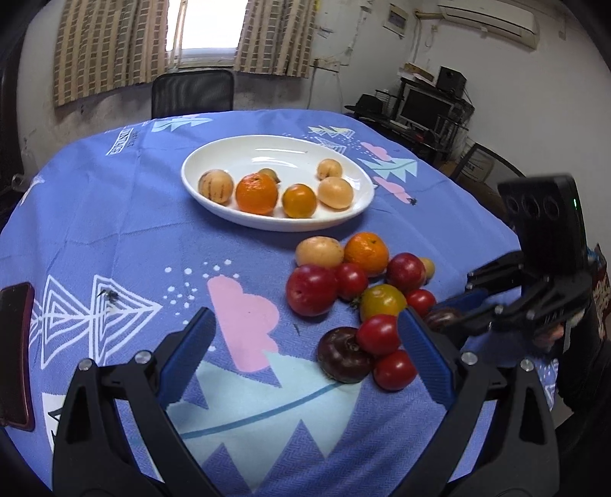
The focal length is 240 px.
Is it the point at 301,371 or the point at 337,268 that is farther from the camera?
the point at 337,268

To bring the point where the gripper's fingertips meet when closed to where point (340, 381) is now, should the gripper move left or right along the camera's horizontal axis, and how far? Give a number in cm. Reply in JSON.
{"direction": "right", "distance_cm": 2.4}

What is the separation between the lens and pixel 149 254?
0.188 meters

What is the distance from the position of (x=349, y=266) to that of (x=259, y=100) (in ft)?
4.785

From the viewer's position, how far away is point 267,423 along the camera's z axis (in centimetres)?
10.9

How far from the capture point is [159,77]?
2.455 feet

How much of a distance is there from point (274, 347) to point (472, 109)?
1911 millimetres

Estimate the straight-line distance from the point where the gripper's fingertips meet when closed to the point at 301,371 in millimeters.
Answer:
54

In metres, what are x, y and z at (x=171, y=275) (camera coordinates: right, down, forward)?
(-0.117, 0.029, 0.180)

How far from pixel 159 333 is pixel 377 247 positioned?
0.643ft

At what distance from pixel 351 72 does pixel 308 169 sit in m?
1.562

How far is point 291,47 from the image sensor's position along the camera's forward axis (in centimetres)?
98.8

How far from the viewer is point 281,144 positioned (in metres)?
0.386

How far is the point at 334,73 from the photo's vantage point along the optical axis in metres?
1.347

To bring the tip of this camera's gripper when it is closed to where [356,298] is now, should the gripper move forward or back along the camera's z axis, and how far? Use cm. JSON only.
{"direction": "forward", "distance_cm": 5.6}

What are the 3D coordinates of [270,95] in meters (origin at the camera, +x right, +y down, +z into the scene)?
(-0.226, -0.944, 1.278)

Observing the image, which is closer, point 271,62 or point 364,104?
point 271,62

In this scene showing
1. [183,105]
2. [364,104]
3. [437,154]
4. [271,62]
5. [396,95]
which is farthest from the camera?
[396,95]

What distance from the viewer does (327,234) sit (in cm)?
25.6

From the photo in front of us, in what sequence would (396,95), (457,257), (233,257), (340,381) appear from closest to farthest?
(340,381)
(233,257)
(457,257)
(396,95)

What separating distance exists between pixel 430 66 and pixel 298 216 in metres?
2.050

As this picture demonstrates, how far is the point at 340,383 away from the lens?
137mm

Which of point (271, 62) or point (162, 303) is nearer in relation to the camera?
point (162, 303)

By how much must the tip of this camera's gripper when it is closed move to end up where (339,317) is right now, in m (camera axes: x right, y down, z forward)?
(0.028, 0.026, 0.053)

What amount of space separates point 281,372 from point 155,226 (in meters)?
0.195

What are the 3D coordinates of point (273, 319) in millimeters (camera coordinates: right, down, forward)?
(-24, 59, 172)

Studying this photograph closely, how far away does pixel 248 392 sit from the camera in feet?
0.405
